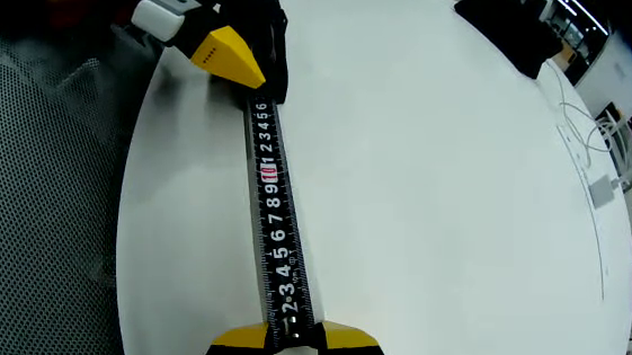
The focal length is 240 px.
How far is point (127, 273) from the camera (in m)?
0.14
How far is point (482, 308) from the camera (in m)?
0.12
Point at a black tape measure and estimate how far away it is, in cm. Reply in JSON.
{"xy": [287, 303], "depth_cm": 11.6}
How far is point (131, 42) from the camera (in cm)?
18.4
